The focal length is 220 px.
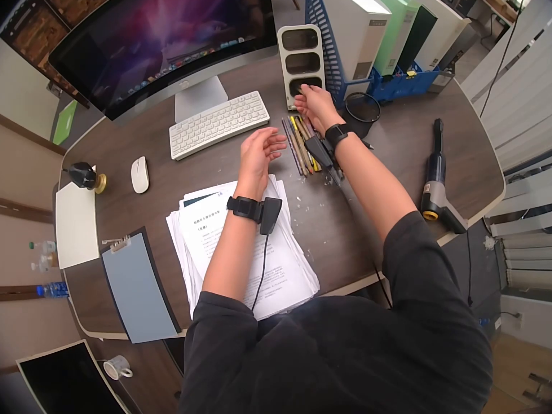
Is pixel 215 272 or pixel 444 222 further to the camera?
pixel 444 222

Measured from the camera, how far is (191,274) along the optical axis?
0.481m

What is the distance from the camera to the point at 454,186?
49.4 centimetres

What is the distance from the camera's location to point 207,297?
35.4 cm

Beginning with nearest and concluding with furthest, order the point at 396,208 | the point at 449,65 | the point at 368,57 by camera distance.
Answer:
the point at 396,208, the point at 368,57, the point at 449,65

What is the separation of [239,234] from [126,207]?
425 millimetres

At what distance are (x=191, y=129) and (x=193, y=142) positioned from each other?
2.15 inches

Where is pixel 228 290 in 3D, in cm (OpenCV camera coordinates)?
(-8.5, 14.6, 36.7)

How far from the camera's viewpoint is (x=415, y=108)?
0.550m

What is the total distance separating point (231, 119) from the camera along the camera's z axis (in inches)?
21.73

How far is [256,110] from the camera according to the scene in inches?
21.62

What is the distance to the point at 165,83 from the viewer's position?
64.7 cm

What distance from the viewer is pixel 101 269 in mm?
535

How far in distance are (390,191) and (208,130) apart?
18.46 inches

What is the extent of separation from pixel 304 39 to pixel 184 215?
571 millimetres

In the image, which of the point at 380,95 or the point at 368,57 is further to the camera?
the point at 380,95

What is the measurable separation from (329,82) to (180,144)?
436 mm

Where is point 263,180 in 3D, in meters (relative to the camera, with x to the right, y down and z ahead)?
(-0.024, -0.052, 0.426)

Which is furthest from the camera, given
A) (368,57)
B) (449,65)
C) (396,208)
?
(449,65)

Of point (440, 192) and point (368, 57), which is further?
point (440, 192)

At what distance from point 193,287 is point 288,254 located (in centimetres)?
23.8

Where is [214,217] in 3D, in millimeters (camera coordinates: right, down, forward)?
(-141, 22, 490)

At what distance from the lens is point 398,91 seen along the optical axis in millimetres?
515
